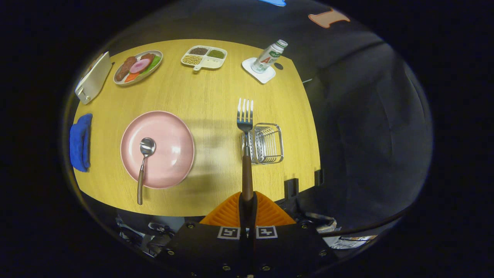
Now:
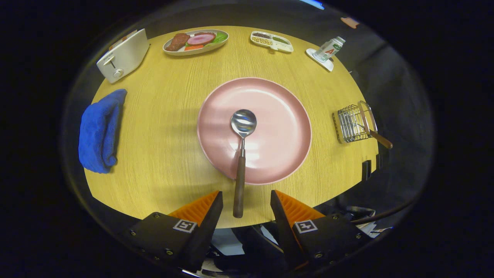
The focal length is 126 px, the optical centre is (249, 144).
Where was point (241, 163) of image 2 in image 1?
[140, 174]
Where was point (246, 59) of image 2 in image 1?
[167, 86]
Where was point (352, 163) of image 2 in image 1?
[267, 182]
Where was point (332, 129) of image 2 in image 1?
[234, 148]
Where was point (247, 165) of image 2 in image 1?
[148, 175]
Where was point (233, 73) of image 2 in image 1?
[151, 103]
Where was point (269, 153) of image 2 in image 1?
[162, 169]
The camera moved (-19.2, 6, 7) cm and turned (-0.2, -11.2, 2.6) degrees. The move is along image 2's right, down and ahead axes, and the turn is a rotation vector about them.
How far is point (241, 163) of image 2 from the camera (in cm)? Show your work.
In image 1: (140, 174)
Lens distortion: too large to triangulate
Estimated depth ≈ 18.6 cm
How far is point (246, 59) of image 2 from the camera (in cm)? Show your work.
In image 1: (167, 86)
Lens distortion: too large to triangulate
Estimated depth ≈ 26.1 cm
